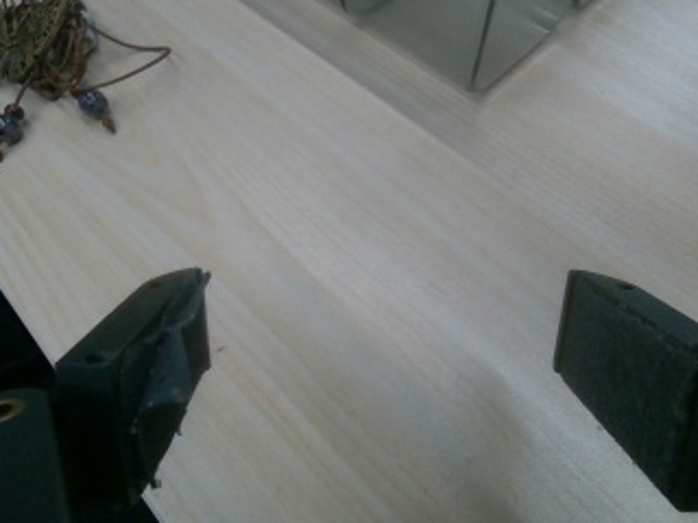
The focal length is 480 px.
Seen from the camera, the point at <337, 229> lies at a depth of 15.3 cm.
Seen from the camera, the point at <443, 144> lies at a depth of 16.7 cm.
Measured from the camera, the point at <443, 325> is 13.5 cm away.
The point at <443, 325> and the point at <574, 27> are 14.4 cm apart.
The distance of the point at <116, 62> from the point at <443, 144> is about 14.4 cm.
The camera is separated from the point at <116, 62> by 19.9 cm.
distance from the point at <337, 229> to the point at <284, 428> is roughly 6.2 cm
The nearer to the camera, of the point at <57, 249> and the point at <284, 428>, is the point at <284, 428>.
